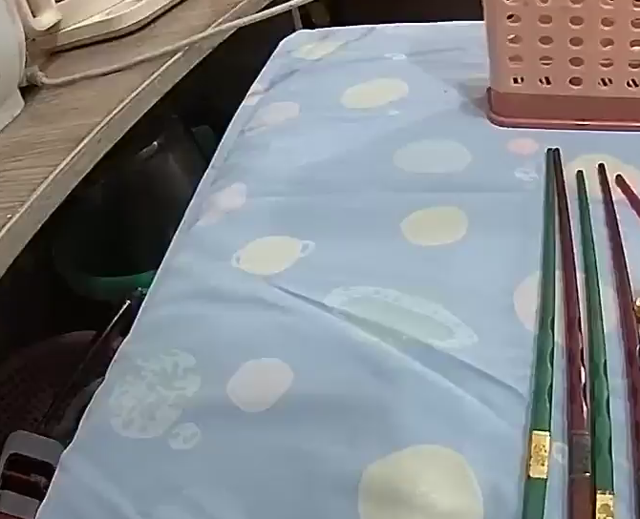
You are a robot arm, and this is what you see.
The photo places pixel (289, 48) at a depth of 54 centimeters.
Pixel (493, 488) appears at a camera distance of 19 centimeters.
When pixel (177, 454) and pixel (22, 342) are compared by camera distance, the farther is pixel (22, 342).
